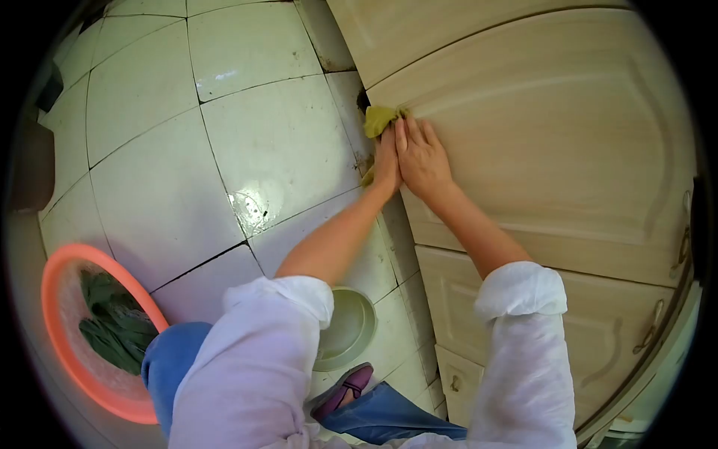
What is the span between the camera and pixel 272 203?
43.9cm

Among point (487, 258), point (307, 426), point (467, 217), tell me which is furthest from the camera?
point (467, 217)

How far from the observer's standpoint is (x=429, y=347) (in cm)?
73.8

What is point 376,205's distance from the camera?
0.358m

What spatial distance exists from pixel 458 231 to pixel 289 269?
221 mm

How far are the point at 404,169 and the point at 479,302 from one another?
0.226 meters

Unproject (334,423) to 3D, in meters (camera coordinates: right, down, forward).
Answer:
(-0.061, 0.505, 0.434)

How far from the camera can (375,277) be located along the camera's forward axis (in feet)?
1.903

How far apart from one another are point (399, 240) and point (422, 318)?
0.952 ft

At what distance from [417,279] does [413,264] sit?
5.4 cm

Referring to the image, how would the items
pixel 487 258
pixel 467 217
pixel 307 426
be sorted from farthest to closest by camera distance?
pixel 467 217
pixel 487 258
pixel 307 426

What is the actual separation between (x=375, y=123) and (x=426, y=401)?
1.130 metres

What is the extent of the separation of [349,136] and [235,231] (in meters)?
0.333

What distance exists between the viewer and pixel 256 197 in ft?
1.386

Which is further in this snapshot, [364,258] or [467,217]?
[364,258]

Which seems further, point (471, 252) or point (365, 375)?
point (365, 375)

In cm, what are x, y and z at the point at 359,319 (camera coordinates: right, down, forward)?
(0.4, 21.5, 51.9)

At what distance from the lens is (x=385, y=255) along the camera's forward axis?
23.58 inches

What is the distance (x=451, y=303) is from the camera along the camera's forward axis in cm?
48.6

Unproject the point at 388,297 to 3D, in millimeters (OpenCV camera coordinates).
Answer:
(85, 190, 614)

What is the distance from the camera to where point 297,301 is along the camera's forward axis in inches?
8.82

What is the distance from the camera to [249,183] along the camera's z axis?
1.353 feet
